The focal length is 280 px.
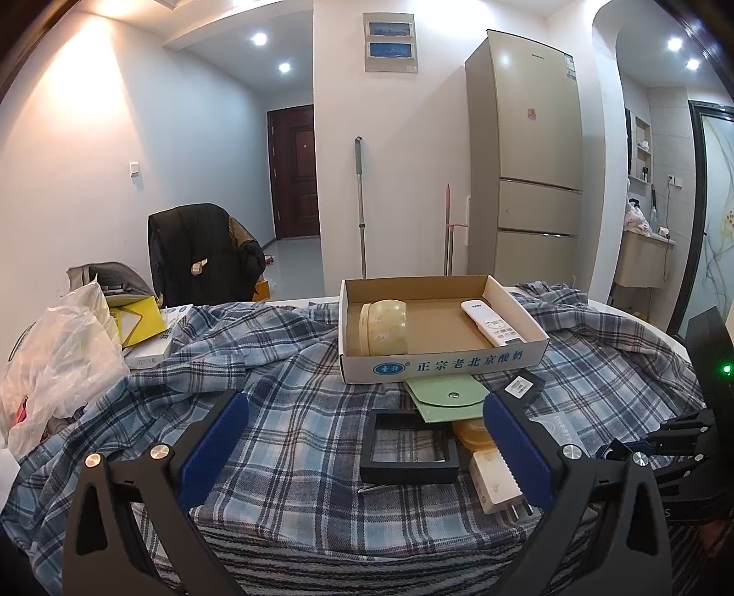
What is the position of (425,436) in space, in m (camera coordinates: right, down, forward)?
(0.050, 0.108, 0.221)

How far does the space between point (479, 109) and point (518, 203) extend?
592 mm

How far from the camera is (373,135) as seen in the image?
4.756 ft

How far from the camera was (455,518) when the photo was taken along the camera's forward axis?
5.91 inches

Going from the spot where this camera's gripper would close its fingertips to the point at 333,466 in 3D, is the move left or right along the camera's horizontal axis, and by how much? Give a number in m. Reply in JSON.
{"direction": "left", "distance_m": 0.026}

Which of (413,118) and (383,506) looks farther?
(413,118)

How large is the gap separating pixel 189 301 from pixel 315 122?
50.00 inches

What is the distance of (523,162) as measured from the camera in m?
1.044

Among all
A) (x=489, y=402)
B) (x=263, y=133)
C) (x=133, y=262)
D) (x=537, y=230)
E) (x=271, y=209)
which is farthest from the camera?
(x=271, y=209)

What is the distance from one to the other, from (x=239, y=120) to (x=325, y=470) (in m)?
3.839

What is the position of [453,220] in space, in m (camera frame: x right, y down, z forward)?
(0.546, -0.560, 1.650)

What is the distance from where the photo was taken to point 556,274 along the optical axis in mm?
1284

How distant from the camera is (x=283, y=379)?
288mm

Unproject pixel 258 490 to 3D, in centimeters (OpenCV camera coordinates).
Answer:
(-8.3, 13.9, 17.2)

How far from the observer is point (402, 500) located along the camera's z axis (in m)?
0.168

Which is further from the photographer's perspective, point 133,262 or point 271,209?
point 271,209

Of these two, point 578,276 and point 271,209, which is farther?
point 271,209

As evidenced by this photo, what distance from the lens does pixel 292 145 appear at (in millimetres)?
3663

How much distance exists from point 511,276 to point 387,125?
1.113 meters

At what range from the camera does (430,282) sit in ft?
1.427

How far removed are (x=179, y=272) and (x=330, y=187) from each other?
3.294ft

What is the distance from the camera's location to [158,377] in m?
0.219

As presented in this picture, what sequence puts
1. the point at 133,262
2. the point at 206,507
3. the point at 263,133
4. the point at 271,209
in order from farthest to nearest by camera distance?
the point at 271,209
the point at 263,133
the point at 133,262
the point at 206,507

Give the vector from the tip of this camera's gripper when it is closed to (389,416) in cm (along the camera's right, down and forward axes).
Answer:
(1.9, 5.7, 9.7)

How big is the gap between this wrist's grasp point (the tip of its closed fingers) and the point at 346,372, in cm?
15.1

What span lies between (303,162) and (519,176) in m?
3.552

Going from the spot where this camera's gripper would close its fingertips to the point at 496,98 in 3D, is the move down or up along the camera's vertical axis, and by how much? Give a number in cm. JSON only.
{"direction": "up", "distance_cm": 100.7}
